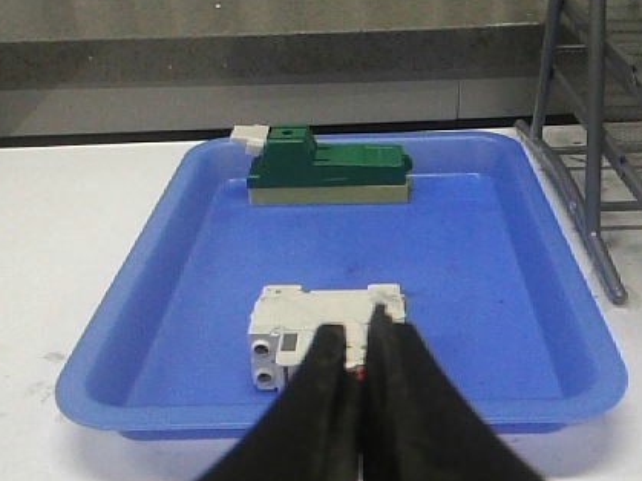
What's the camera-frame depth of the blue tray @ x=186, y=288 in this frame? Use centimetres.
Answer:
Depth: 46.9 cm.
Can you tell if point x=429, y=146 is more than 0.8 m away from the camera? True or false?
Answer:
False
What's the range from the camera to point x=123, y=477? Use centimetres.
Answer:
34.6 cm from the camera.
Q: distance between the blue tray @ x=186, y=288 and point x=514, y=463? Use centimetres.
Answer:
Just about 40.4 cm.
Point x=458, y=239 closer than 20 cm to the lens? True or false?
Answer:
False
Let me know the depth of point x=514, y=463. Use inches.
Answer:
It's 3.1 in away.
